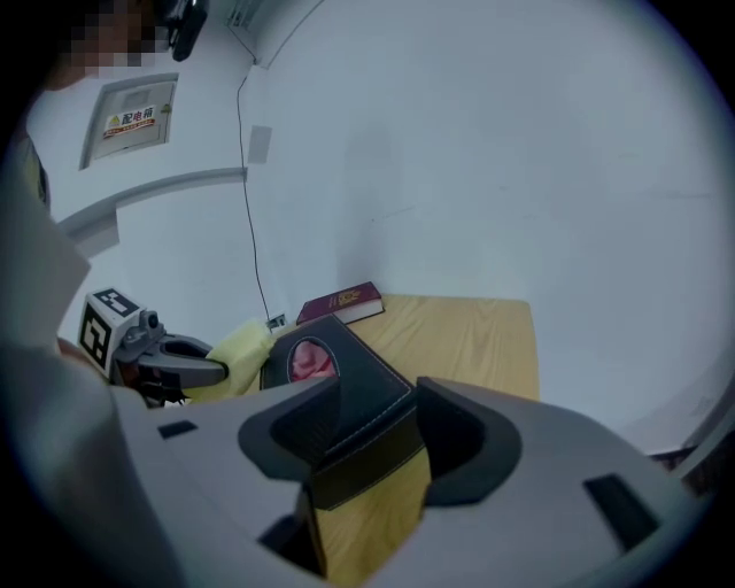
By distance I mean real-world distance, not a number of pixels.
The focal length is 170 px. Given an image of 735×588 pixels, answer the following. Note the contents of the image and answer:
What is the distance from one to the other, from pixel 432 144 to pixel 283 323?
1.055 metres

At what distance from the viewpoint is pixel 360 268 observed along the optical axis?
564mm

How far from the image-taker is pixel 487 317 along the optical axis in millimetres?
303

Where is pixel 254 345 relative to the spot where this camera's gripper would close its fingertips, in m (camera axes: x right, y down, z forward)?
(-0.131, 0.008, 0.069)

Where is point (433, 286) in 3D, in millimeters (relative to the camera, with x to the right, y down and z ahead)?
(161, -18, 439)

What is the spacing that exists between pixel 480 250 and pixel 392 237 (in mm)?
228

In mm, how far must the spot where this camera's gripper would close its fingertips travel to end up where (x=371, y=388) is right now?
28

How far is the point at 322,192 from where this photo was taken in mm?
550

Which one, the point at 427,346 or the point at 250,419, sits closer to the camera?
the point at 250,419

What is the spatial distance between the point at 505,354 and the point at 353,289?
416mm

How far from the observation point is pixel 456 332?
296 millimetres

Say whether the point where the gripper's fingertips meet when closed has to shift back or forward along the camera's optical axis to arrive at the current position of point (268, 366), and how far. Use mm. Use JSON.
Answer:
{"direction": "forward", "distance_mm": 72}

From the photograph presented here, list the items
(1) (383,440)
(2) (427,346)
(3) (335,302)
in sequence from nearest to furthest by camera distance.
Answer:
(1) (383,440)
(2) (427,346)
(3) (335,302)

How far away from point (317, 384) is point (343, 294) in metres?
0.422

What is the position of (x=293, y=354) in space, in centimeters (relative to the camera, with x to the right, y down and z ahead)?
(-9.4, 7.3, 19.0)

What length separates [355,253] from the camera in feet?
1.822

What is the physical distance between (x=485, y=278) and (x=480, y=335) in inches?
6.00

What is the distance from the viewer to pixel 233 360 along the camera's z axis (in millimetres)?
161

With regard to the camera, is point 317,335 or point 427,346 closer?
point 317,335

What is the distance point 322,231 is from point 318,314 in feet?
1.130

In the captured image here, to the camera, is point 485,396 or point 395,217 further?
point 395,217

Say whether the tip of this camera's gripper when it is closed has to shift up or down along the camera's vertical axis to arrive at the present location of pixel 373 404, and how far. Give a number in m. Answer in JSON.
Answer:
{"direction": "down", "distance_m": 0.026}

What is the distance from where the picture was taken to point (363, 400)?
11.6 cm

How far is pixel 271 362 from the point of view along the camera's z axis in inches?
7.24

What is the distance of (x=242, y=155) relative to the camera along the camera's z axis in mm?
598

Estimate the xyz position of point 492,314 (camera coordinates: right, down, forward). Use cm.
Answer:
(24.1, 4.2, 30.7)

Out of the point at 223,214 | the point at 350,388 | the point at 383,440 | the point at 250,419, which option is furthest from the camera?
the point at 223,214
